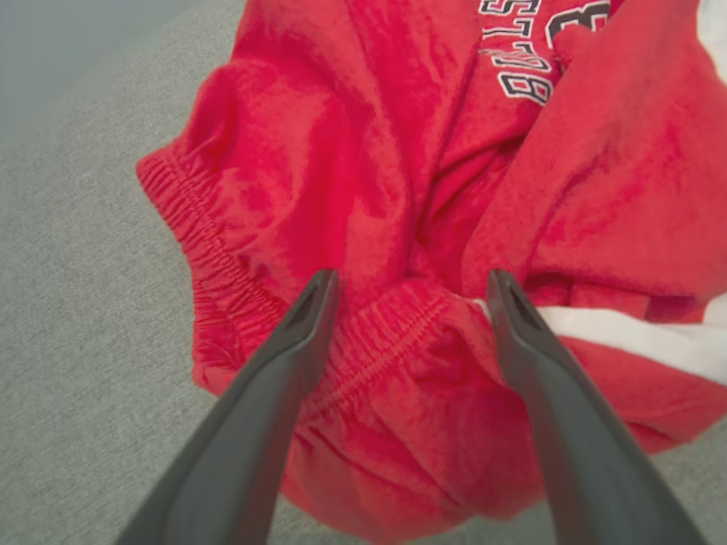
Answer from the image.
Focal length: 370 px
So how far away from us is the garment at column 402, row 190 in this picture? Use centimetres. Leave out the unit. 12.5
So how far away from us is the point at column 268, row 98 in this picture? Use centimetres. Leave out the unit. 14.6
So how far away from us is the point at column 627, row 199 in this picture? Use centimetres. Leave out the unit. 10.3
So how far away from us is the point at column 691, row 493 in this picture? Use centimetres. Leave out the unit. 10.2
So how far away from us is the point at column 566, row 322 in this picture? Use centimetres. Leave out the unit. 10.2
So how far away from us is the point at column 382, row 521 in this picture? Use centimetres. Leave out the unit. 11.3
